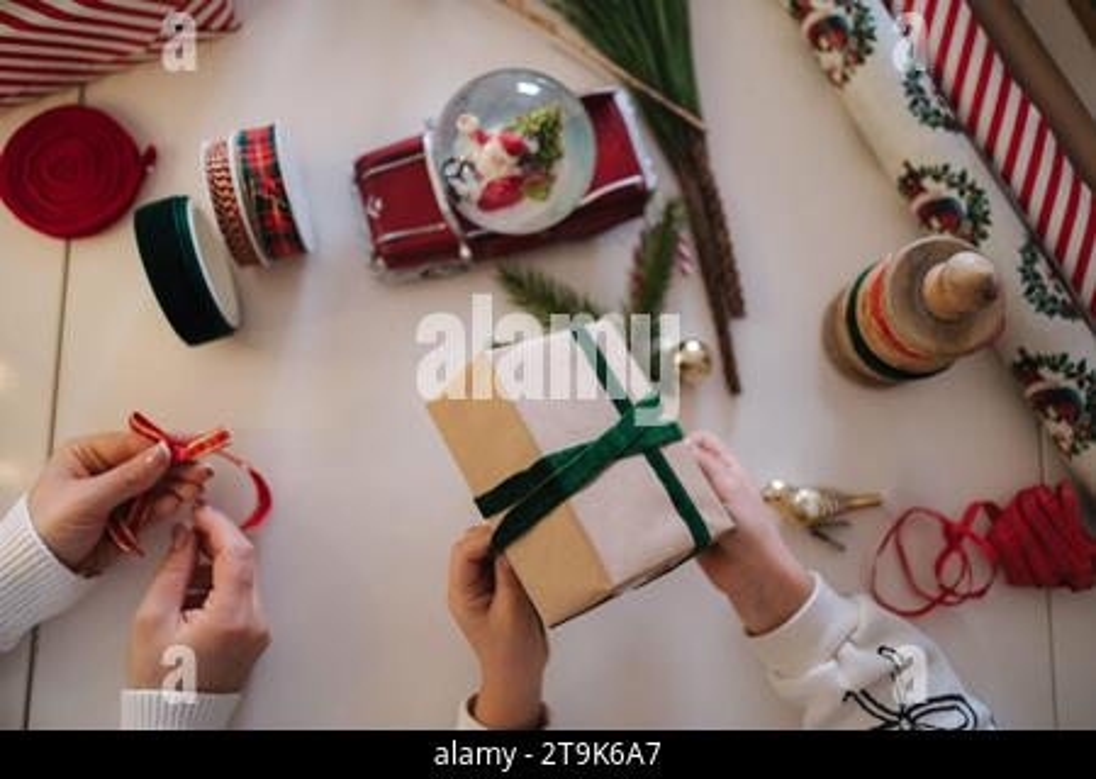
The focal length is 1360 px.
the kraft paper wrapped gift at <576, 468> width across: 11.5 cm
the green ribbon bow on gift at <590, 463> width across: 11.9 cm
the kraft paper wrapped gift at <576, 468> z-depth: 75.8 cm
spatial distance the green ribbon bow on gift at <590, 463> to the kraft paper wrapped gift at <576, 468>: 0.9 cm
